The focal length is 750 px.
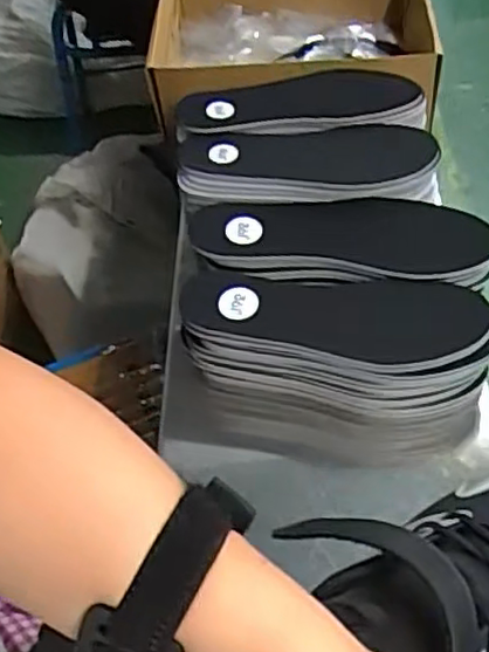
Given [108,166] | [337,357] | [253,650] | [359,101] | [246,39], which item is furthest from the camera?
[108,166]

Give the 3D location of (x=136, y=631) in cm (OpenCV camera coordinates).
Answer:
(-3.5, 10.1, 25.8)

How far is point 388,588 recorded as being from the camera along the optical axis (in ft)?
1.154

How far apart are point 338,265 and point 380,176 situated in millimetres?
83

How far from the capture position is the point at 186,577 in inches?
10.07

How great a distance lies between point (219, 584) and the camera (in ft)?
0.836

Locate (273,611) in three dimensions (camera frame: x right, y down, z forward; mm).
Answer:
(10, 93, 251)

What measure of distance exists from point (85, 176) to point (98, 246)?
217mm

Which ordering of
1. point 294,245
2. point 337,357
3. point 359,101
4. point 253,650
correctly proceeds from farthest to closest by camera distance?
point 359,101 > point 294,245 > point 337,357 > point 253,650

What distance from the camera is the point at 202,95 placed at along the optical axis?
0.621 meters

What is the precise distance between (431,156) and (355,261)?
11.4cm

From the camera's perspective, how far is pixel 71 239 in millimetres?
1419

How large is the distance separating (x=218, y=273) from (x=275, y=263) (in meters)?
0.042

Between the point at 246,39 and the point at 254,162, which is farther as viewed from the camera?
the point at 246,39

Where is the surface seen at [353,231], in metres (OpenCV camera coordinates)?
(0.082, -0.071, 0.548)

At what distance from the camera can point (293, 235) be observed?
21.56 inches

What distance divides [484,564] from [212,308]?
0.778 feet

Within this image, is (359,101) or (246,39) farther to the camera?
(246,39)

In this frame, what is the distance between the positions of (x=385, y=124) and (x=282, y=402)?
240 millimetres

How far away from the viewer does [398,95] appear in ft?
1.949

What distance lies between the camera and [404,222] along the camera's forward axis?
0.546 m

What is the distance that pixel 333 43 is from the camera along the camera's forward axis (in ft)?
2.455

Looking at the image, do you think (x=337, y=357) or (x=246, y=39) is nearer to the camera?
(x=337, y=357)
